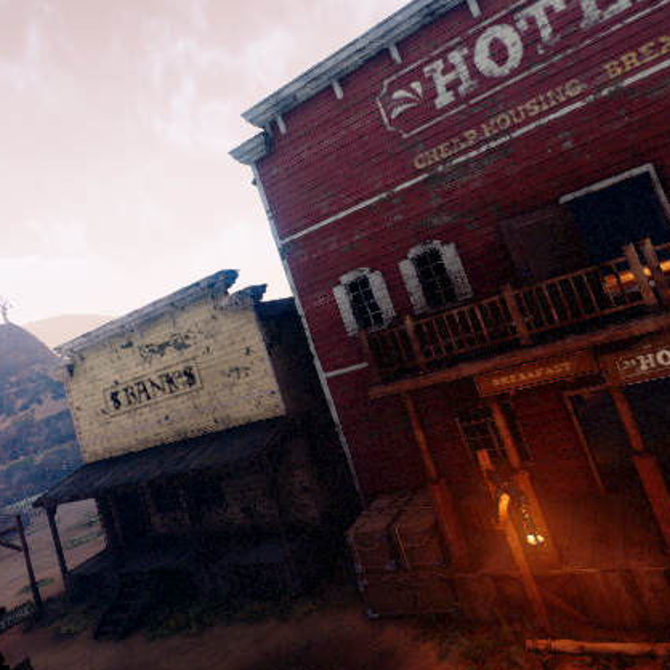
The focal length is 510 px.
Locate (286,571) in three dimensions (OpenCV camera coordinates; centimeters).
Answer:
(-131, 595, 1379)

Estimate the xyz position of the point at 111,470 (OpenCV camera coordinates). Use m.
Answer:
(-7.75, 4.59, 17.68)

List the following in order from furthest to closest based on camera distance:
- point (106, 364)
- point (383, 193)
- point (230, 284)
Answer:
point (106, 364)
point (230, 284)
point (383, 193)

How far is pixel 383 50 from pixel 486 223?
5102mm

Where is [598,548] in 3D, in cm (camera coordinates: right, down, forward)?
(463, 372, 1003)

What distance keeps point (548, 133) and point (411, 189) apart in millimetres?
3234

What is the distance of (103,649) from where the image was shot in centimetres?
1427

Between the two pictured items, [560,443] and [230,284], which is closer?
[560,443]

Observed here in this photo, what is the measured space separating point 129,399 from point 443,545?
12151 millimetres

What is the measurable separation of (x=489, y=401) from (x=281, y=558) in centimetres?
736

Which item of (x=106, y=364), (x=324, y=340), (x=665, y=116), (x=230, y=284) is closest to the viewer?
(x=665, y=116)

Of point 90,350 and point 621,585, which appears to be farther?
point 90,350

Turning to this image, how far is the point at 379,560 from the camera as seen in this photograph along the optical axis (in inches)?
464

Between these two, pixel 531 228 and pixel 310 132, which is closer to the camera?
pixel 531 228

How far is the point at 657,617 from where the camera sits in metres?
9.21

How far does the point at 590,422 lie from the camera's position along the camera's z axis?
17.0 m

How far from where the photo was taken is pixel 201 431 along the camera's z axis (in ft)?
55.9

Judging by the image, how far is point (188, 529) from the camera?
17.9 metres

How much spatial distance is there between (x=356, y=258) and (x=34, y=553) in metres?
25.2

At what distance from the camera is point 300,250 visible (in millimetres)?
14410

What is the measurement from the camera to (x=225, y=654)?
12287mm

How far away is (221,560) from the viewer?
1506 cm

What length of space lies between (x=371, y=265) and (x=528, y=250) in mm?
4015
